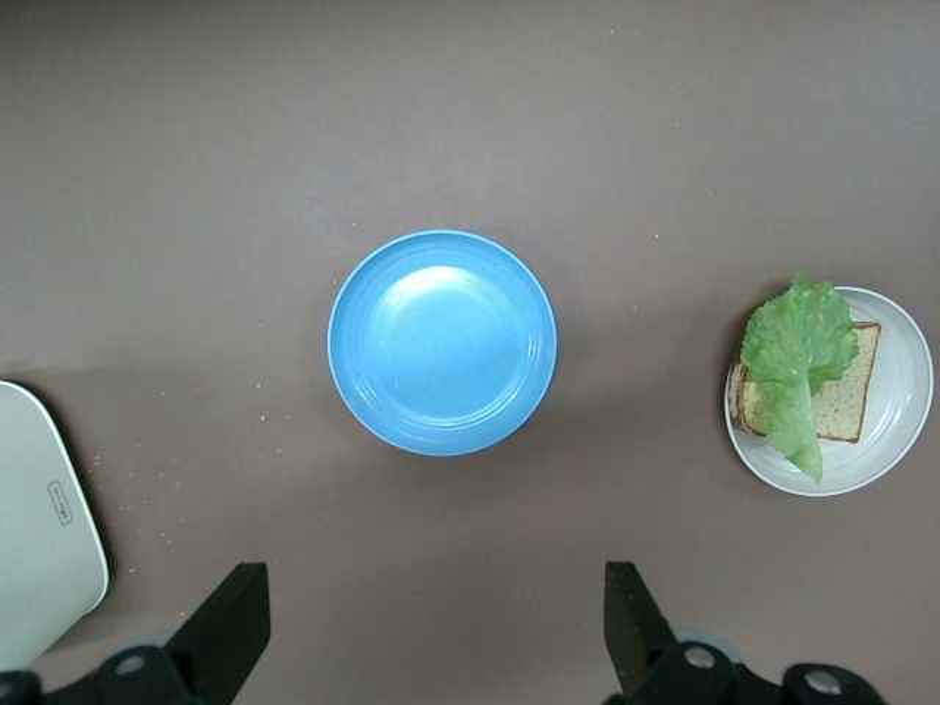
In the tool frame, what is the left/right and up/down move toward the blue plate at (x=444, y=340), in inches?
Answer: 0.7 inches to the left and 1.9 inches up
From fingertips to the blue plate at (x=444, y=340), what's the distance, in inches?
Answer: approx. 14.0 inches
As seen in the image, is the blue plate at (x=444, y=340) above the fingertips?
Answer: yes
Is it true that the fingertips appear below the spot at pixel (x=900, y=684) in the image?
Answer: no
